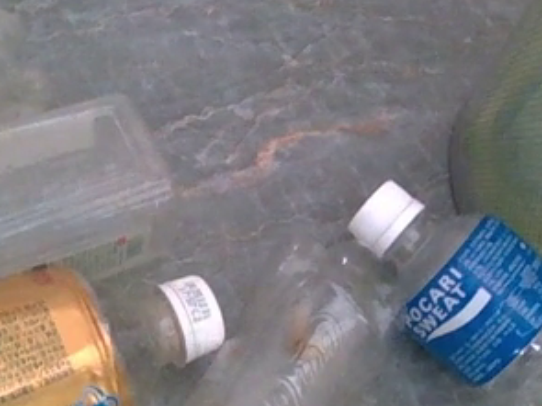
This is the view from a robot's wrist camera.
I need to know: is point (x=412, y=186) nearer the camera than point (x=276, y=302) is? no
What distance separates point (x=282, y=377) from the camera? about 9.8 inches
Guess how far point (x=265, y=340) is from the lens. about 10.3 inches
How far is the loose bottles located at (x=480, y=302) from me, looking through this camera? about 10.9 inches
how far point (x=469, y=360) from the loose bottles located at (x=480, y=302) about 1.1 inches
